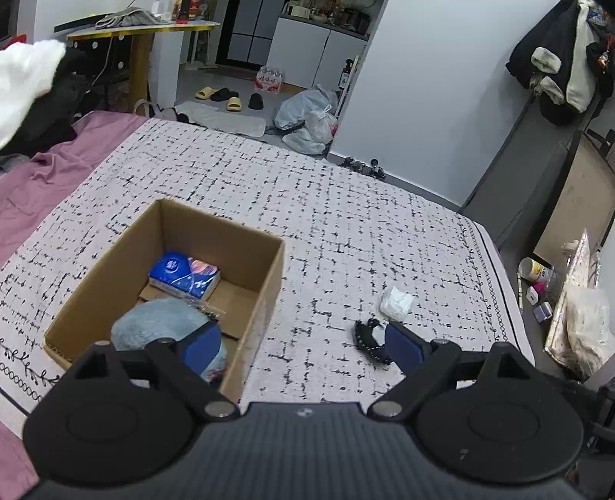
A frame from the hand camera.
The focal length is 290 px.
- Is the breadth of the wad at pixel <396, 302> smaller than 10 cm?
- yes
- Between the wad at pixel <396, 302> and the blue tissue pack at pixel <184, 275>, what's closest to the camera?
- the blue tissue pack
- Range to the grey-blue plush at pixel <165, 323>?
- 19.7 cm
